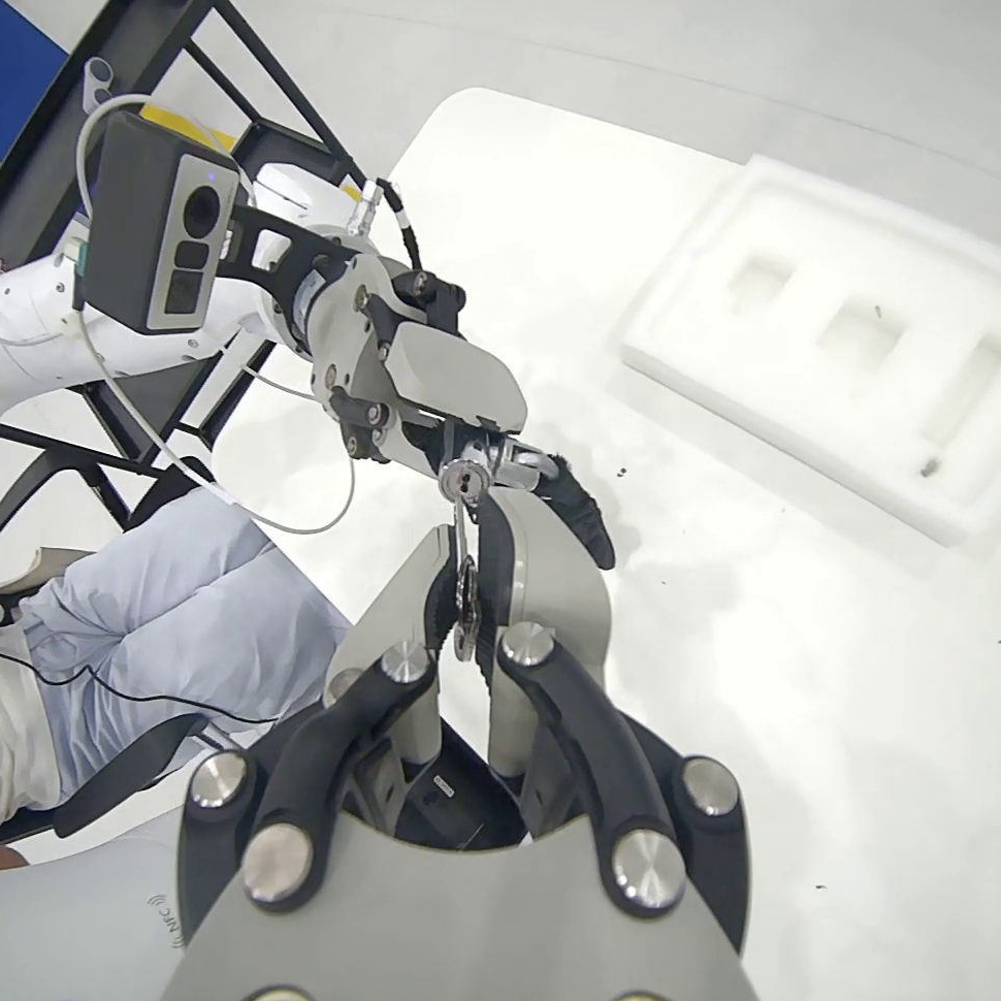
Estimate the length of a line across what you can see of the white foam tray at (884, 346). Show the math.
Actual span ≈ 21.5 cm
Edges: (800, 458), (935, 221)
Apparent span = √((935 − 800)² + (458 − 221)²) = 273 px
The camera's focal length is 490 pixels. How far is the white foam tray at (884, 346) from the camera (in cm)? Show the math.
Depth = focal length × actual span ÷ apparent span = 490 × 21.5 ÷ 273 = 38.6 cm
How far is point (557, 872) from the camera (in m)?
0.057
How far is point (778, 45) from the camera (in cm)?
103.5
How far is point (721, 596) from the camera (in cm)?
41.2
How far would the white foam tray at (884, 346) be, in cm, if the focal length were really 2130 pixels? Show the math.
Depth = focal length × actual span ÷ apparent span = 2130 × 21.5 ÷ 273 = 167.7 cm
